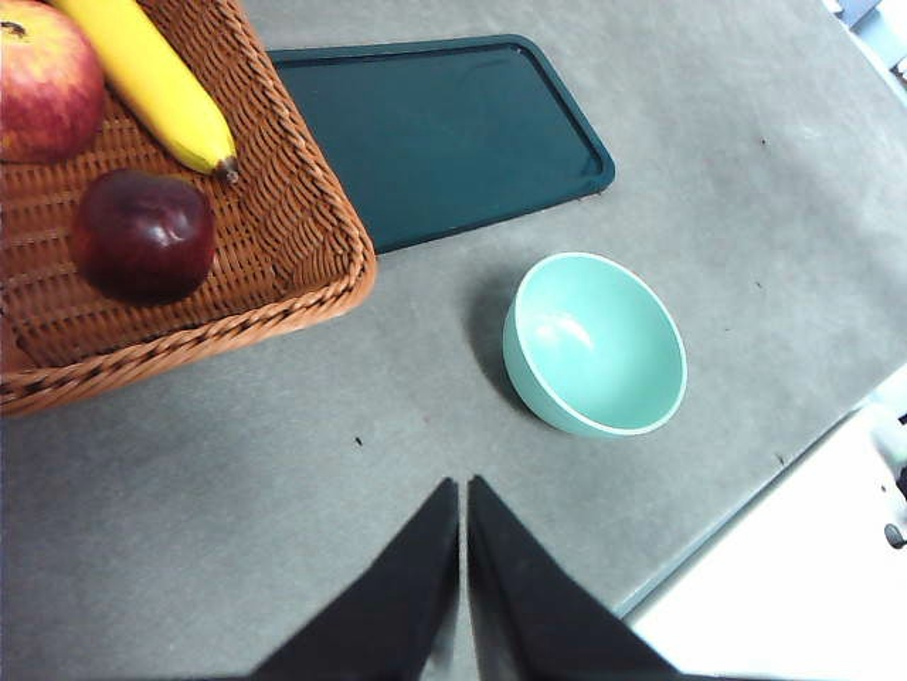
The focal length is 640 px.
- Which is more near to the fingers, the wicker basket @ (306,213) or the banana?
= wicker basket
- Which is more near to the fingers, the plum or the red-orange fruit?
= plum
